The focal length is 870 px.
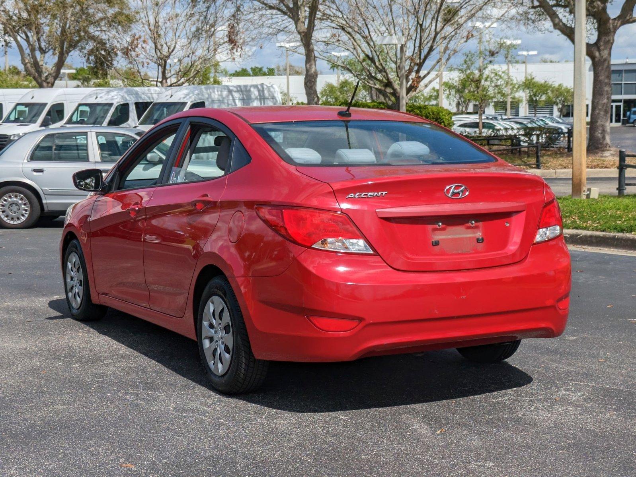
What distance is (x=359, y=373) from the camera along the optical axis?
17.7 feet

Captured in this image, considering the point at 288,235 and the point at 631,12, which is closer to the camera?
the point at 288,235

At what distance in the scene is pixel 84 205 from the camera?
22.3ft

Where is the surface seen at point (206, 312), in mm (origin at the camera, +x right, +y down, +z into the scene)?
(-639, 425, 4973)

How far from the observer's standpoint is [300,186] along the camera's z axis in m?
4.34

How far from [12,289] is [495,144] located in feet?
74.7

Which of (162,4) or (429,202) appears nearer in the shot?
(429,202)

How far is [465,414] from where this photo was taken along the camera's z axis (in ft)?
14.8

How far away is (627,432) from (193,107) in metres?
23.2

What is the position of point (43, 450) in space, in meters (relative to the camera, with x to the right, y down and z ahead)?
(-1.28, 0.99, 4.04)

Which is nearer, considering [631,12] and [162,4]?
[631,12]

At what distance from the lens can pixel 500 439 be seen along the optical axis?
13.6ft

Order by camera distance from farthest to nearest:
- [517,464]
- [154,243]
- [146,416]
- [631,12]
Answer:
[631,12] → [154,243] → [146,416] → [517,464]

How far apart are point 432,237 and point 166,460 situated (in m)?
1.66

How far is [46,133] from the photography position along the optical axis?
14555 mm

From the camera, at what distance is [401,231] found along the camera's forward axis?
4277 mm

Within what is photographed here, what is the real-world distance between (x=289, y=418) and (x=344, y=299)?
2.51ft

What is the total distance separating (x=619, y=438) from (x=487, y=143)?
27.2m

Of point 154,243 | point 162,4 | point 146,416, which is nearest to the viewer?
point 146,416

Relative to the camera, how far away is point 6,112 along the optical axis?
35469 mm

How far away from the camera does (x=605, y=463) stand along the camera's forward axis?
151 inches

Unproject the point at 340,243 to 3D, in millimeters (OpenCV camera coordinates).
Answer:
(111, 26, 4207)

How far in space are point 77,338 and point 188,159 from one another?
5.91ft
